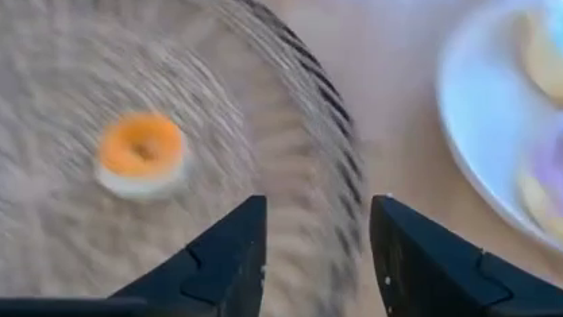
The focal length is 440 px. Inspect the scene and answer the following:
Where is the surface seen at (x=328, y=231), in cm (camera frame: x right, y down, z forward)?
(2.8, 4.3, 26.4)

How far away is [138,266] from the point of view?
0.804ft

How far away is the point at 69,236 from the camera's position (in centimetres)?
24.9

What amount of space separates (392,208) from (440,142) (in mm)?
215

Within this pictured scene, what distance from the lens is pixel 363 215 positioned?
0.271 metres

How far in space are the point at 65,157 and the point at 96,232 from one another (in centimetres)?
5.5

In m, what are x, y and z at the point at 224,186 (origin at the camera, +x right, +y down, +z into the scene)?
(-0.035, 0.017, 0.270)

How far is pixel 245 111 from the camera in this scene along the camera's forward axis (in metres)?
0.294

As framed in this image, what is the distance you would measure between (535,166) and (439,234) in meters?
0.226

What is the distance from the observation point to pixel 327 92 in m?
0.304

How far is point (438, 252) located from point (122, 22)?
0.993 feet

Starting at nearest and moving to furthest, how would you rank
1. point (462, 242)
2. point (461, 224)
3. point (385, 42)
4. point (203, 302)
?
point (203, 302) → point (462, 242) → point (461, 224) → point (385, 42)

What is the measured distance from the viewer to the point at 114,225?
254 mm

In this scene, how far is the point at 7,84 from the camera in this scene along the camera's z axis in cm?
28.8

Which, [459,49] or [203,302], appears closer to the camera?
[203,302]

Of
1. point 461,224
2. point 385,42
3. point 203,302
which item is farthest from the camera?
point 385,42

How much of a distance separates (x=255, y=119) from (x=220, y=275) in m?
0.229

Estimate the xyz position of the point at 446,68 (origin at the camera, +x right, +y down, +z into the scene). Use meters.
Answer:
(0.118, -0.065, 0.311)

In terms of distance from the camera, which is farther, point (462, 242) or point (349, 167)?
point (349, 167)

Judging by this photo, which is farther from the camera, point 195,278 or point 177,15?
point 177,15

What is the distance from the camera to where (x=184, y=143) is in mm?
270

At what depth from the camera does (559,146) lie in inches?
10.28

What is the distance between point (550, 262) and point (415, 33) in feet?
0.606
